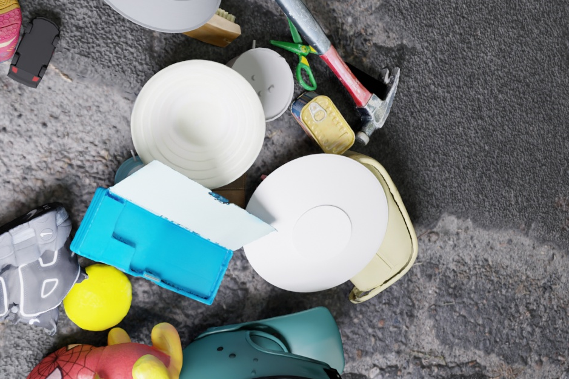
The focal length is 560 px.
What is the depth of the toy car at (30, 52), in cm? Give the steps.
Edge pixels: (49, 19), (21, 83)
Actual size: about 8.9 cm
Size in the image = sqrt((49 - 21)^2 + (83 - 19)^2) = 70 px
Distance from the camera = focal length * actual size / size in the image = 560 * 8.9 / 70 = 71.2 cm
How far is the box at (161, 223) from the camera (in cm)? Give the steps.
Edge pixels: (71, 249), (274, 229)
Actual size: about 27.7 cm
Size in the image = sqrt((274 - 71)^2 + (249 - 229)^2) = 204 px
Distance from the camera = focal length * actual size / size in the image = 560 * 27.7 / 204 = 76.0 cm
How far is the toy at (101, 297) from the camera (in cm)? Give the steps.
Edge pixels: (120, 270), (80, 328)
Actual size: about 9.6 cm
Size in the image = sqrt((120 - 80)^2 + (328 - 270)^2) = 70 px
Distance from the camera = focal length * actual size / size in the image = 560 * 9.6 / 70 = 76.8 cm
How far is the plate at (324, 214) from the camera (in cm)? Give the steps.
Edge pixels: (246, 210), (388, 210)
Actual size: about 21.2 cm
Size in the image = 388 - 246 = 142 px
Distance from the camera = focal length * actual size / size in the image = 560 * 21.2 / 142 = 83.6 cm
